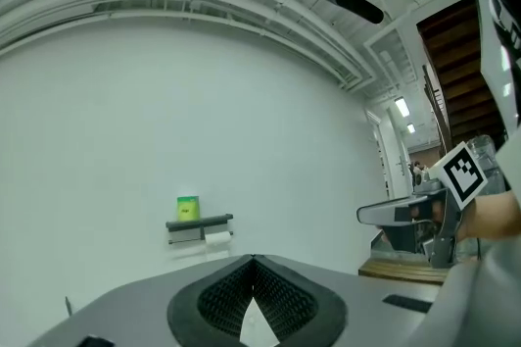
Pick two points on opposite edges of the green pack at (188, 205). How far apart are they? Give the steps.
Real size: about 10.6 cm
Edge pixels: (188, 196), (188, 221)
Size in pixels = 221 - 196 = 25 px
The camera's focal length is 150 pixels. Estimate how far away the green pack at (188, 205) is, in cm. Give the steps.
Distance from the camera = focal length * real size / size in pixels = 150 * 10.6 / 25 = 63.6 cm
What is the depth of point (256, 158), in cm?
90.8
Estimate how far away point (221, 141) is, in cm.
82.2
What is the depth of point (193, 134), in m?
0.75
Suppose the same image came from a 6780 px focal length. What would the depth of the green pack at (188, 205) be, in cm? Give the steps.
Distance from the camera = focal length * real size / size in pixels = 6780 * 10.6 / 25 = 2874.7 cm
